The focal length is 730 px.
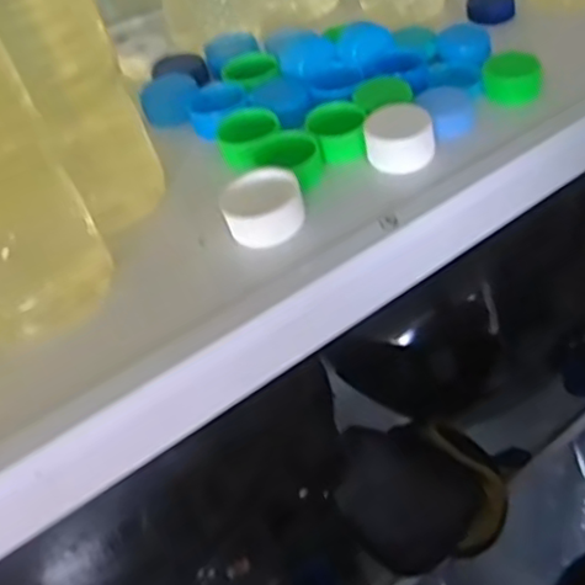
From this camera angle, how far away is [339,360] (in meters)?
0.62

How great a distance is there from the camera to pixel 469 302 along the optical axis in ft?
1.96

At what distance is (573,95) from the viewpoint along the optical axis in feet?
1.24

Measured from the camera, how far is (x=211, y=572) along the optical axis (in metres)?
0.50

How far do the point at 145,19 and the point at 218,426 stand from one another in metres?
0.28

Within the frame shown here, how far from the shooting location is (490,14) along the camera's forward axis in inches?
16.91

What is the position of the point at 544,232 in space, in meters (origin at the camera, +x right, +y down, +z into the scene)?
(0.208, -0.049, 0.573)

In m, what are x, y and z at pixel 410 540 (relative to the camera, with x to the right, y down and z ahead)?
(0.098, 0.187, 0.605)

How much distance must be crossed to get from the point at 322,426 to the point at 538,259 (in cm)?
21.5

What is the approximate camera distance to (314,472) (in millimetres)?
563

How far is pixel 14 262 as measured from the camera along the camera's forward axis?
1.005 feet

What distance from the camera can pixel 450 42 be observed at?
0.41m

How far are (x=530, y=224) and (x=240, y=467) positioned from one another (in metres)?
0.28

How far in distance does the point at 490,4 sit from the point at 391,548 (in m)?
0.42

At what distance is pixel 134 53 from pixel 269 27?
0.09 m

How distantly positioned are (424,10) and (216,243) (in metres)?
0.22

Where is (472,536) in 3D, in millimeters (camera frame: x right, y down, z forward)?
(146, 187, 601)

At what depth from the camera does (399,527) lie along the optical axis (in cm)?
60.7
